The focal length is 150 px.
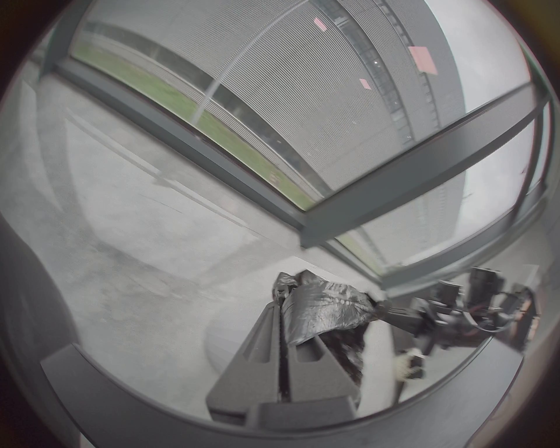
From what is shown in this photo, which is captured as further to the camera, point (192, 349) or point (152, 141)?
point (152, 141)

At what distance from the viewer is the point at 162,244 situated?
259mm

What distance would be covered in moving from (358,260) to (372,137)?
2.985 feet

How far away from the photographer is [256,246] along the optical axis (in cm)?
45.8

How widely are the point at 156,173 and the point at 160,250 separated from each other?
7.56 inches

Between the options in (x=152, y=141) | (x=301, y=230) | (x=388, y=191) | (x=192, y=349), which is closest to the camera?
(x=192, y=349)

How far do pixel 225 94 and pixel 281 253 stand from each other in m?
0.518

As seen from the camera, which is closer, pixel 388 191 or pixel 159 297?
pixel 159 297

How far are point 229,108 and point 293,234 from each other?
0.505 metres

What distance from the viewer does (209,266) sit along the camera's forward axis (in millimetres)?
322

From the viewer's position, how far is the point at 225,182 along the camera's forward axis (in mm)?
458

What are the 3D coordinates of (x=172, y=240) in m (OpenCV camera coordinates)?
(-0.229, 0.033, 0.279)

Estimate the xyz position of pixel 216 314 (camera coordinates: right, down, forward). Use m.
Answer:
(-0.139, 0.196, 0.285)

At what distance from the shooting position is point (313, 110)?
34.1cm

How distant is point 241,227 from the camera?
1.455 ft

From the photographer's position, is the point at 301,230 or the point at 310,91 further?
the point at 301,230

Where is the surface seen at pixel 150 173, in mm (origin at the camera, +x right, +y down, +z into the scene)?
(-309, -121, 280)

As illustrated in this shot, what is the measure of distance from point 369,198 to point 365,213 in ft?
0.192

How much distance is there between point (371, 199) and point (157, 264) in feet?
2.025

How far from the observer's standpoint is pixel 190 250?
30.1 cm

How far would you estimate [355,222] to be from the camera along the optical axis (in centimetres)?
50.8

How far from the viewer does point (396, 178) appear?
1.391 ft

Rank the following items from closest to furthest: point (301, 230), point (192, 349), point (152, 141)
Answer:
1. point (192, 349)
2. point (152, 141)
3. point (301, 230)
